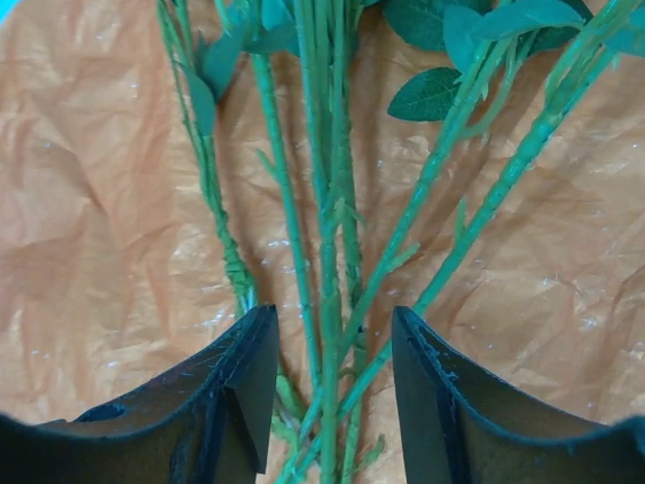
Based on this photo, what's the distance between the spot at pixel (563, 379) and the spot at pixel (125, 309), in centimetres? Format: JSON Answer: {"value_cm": 18.4}
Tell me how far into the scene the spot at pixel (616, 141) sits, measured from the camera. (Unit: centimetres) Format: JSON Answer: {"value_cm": 16.9}
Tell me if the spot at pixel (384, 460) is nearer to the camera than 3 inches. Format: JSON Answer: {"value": false}
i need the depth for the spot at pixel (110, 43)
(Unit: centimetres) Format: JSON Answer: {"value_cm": 23.3}
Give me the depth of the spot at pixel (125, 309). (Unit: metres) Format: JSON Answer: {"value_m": 0.228}
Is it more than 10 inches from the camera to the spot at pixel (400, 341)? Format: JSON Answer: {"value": false}
